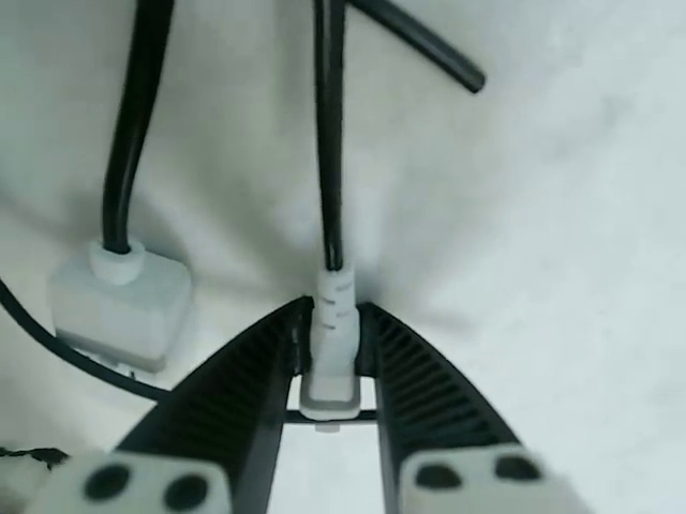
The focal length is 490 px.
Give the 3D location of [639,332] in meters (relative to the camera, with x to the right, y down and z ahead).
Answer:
(0.067, 0.018, 0.109)

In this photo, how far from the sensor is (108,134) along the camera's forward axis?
0.354 ft

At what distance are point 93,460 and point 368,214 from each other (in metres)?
0.067

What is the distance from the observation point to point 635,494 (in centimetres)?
14.6

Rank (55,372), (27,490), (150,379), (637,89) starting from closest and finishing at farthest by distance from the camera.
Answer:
1. (637,89)
2. (150,379)
3. (55,372)
4. (27,490)

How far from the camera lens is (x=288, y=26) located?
8.5cm

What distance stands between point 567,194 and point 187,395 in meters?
0.082

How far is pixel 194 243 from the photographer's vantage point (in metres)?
0.122

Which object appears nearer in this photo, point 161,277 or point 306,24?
point 306,24

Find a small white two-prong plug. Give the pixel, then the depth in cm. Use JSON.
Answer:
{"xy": [328, 364], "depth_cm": 11.7}

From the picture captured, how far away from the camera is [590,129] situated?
3.33 inches

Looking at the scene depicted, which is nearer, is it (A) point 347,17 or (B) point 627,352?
(A) point 347,17

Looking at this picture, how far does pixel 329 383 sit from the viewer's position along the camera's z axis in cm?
11.9

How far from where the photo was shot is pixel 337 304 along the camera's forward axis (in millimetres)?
110

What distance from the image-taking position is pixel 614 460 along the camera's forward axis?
5.45 inches

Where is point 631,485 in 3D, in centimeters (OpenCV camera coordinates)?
(8.7, 7.0, 14.4)

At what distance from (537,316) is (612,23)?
2.48 inches

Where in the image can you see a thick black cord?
(121, 193)
